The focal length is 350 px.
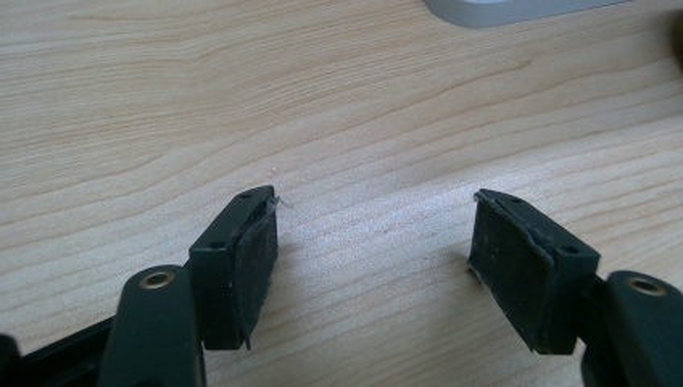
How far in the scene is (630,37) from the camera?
16.5 centimetres

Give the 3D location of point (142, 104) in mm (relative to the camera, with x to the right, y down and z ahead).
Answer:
(-79, -36, 138)

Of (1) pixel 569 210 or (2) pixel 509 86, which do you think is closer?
(1) pixel 569 210

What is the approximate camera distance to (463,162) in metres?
0.127

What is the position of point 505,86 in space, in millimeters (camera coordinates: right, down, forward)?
(69, -45, 147)

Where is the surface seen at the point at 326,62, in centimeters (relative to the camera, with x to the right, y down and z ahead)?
(-0.7, -5.7, 15.2)

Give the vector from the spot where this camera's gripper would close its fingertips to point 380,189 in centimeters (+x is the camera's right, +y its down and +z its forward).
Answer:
(0.4, -0.9, 0.7)

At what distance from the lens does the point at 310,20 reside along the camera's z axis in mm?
167

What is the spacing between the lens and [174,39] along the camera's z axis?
0.157 meters

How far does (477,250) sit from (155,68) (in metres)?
0.145

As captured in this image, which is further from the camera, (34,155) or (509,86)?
(509,86)

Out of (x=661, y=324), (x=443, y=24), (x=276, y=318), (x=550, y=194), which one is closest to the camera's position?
(x=661, y=324)

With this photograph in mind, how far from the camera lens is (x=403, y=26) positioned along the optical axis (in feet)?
0.542

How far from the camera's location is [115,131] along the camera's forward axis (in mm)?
131

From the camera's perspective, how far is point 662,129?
0.136 meters

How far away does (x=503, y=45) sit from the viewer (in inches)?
6.30

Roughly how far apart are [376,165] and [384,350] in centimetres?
6.1

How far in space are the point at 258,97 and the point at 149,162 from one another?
0.156 feet

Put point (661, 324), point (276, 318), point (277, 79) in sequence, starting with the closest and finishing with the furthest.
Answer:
point (661, 324), point (276, 318), point (277, 79)

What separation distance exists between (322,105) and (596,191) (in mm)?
104

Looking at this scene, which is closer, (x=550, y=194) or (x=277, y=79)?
(x=550, y=194)

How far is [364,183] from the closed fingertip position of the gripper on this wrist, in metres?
0.014

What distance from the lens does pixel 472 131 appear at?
13.4 cm

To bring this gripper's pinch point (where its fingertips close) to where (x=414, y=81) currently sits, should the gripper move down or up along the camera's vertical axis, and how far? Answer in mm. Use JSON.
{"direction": "up", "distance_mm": 55}

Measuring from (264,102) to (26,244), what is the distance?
9.1cm

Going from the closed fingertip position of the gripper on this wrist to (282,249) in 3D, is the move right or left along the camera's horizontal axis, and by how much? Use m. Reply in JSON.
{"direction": "left", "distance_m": 0.028}

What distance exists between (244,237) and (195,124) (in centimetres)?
7.9
